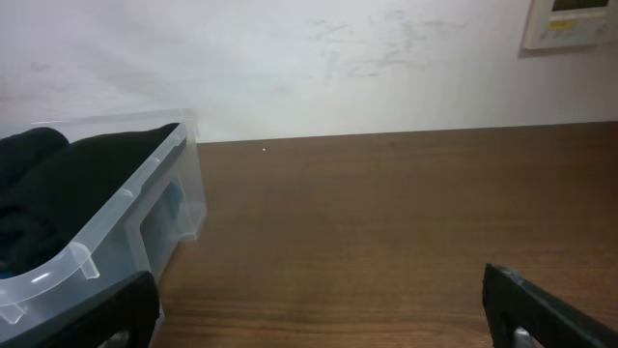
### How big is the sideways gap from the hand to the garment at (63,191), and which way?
18.5 centimeters left

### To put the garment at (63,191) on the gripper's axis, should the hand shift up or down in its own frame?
down

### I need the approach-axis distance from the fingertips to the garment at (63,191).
13.5 centimeters

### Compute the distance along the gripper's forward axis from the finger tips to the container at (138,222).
13.7 centimeters

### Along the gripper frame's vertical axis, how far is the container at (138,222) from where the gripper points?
6.8 centimeters down

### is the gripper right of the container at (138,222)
yes

